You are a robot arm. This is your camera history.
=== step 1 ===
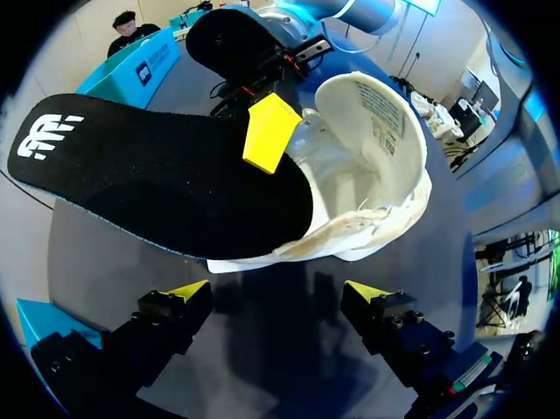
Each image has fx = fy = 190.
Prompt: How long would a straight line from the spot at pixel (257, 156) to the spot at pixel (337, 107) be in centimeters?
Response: 6.1 cm

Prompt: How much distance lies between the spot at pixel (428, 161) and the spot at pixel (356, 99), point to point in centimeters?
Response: 30.1 cm

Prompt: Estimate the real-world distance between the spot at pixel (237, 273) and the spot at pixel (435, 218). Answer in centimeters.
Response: 30.2 cm

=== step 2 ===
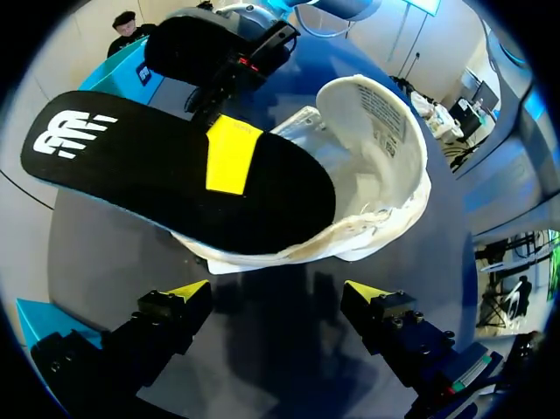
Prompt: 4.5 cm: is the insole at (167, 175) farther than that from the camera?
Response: Yes

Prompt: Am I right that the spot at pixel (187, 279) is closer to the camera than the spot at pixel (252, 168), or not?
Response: No

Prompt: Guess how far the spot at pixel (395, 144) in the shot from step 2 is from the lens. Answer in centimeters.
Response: 7.9 cm

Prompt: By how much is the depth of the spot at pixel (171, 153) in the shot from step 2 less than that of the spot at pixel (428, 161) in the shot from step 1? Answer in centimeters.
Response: 17.8 cm

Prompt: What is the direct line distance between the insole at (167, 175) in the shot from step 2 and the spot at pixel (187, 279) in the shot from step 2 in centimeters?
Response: 15.2 cm

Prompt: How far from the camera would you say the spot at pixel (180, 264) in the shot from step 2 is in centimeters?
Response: 19.0 cm

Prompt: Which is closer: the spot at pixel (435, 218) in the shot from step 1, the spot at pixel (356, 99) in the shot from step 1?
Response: The spot at pixel (356, 99) in the shot from step 1

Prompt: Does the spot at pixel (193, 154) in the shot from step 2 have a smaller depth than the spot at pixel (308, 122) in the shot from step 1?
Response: Yes

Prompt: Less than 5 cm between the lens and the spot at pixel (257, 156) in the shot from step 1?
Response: No

